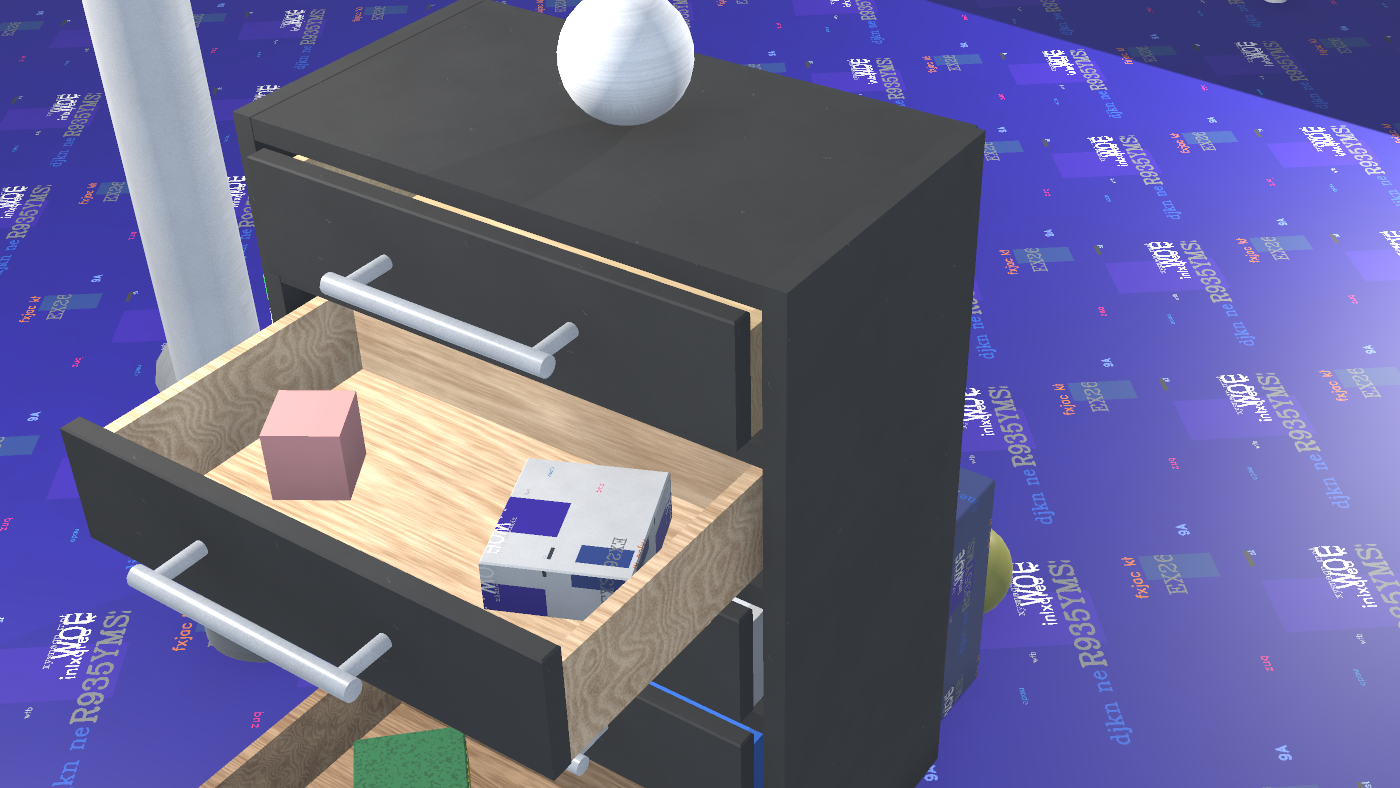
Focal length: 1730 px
1. Could you check if the cube at x=313, y=445 is closer to the camera than 400 millimetres?
No.
2. Could you check if the ball at x=625, y=59 is closer to the camera than 2000 millimetres?
Yes.
3. Could you check if the box at x=573, y=537 is closer to the camera than 400 millimetres?
No.
4. Could you check if the spot at x=219, y=657 is closer to the camera than 500 millimetres?
No.
5. Could you check if the spot at x=384, y=693 is closer to the camera than 700 millimetres?
No.
